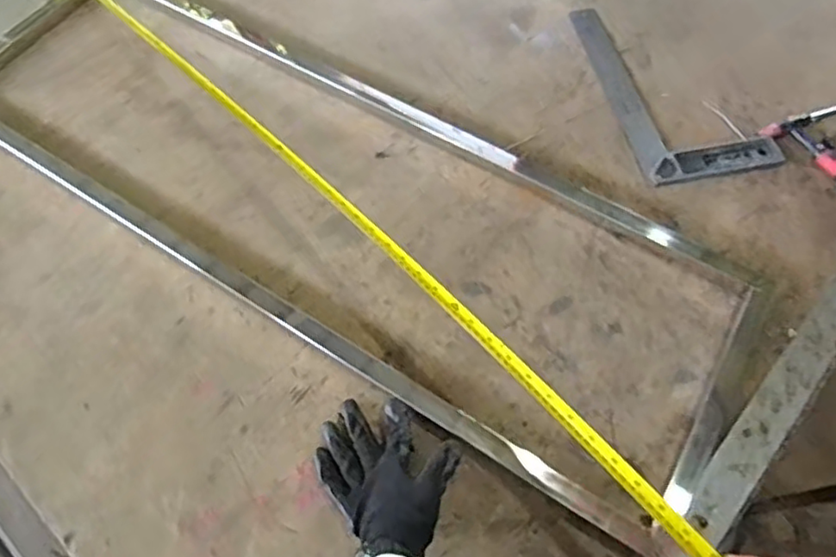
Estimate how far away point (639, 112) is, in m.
0.934
